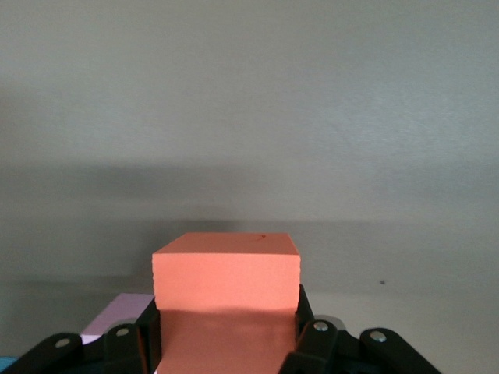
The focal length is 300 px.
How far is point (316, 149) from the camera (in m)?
0.24
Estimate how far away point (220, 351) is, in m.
0.13
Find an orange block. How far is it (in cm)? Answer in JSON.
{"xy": [228, 287], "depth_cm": 12.5}
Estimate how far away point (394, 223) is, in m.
0.25
